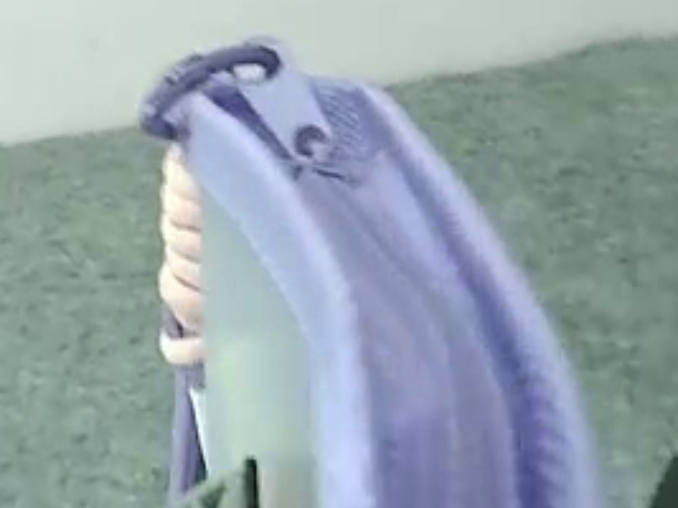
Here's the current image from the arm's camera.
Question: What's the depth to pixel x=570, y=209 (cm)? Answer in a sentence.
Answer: I'd say 48.3 cm.

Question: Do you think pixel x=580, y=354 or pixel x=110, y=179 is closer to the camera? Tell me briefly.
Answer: pixel x=580, y=354

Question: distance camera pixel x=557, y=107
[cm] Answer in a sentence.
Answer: The camera is 54.8 cm from pixel x=557, y=107.

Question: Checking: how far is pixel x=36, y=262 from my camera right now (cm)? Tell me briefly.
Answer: About 45.5 cm from the camera.

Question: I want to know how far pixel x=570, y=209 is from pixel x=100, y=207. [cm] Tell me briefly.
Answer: approx 19.8 cm

